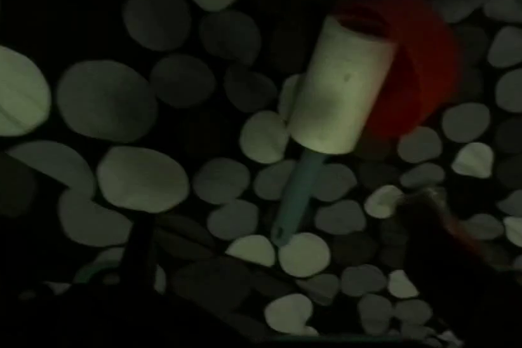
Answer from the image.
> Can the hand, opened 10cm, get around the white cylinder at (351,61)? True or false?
true
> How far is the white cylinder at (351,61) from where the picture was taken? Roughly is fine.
35cm.
